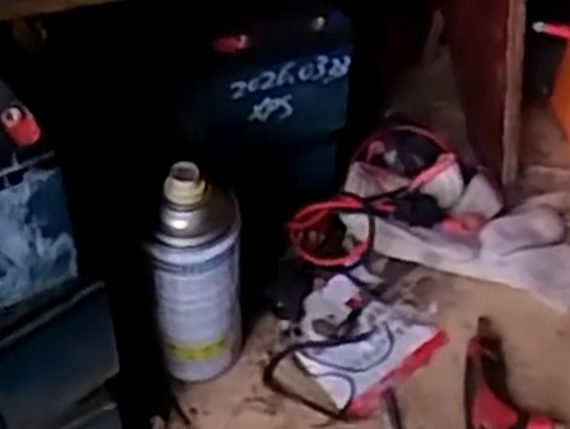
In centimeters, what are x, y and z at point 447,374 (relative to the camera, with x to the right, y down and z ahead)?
(11.8, 11.6, 72.6)

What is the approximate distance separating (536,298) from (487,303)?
0.127ft

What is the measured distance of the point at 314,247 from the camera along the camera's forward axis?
0.77m

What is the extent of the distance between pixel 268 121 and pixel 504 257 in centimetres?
21.5

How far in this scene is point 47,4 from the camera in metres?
0.53

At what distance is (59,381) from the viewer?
22.05 inches

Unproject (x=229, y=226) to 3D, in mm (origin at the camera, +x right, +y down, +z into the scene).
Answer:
(-33, 7, 607)

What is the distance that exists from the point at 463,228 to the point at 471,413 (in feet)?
0.52

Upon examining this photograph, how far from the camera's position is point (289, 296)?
0.74 meters

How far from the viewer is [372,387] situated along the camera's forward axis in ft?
2.32

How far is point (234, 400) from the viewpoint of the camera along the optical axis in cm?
70.2

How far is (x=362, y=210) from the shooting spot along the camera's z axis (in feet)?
2.49

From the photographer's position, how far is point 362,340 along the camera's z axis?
73.0 cm

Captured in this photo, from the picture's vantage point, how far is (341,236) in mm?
794

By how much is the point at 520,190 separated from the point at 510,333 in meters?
0.15

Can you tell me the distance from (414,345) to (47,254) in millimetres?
331

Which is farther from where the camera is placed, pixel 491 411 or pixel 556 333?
pixel 556 333

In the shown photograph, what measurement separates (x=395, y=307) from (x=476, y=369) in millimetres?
89

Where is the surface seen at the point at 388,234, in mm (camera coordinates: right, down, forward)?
(81, 16, 779)
